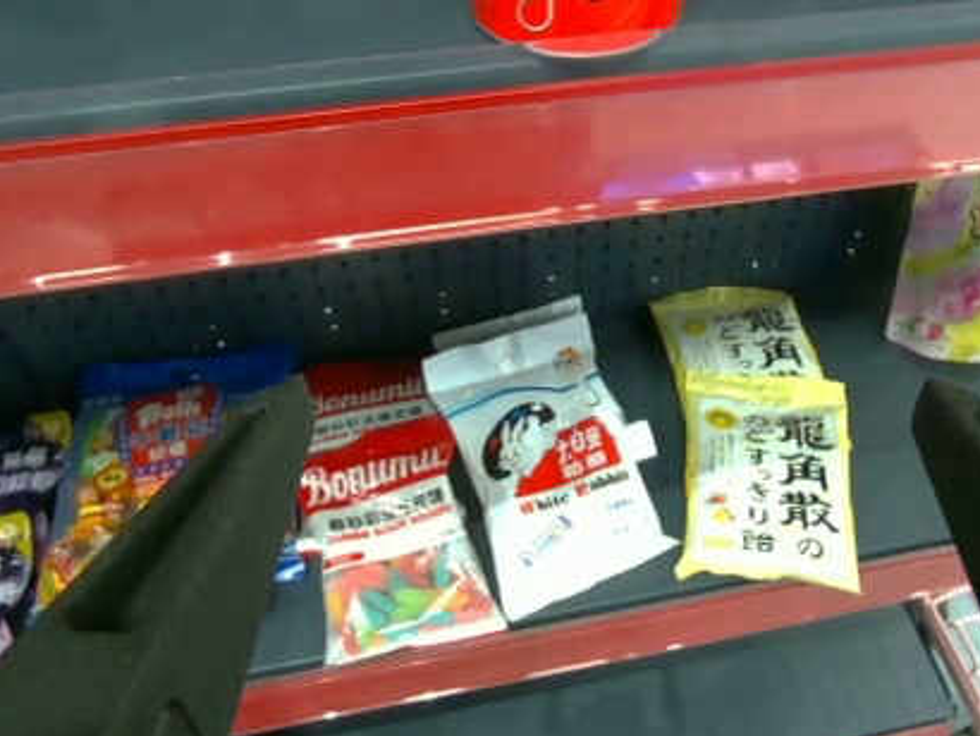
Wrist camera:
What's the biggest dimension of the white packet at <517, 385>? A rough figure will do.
0.21m.
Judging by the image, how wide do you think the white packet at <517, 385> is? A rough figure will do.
0.12m.
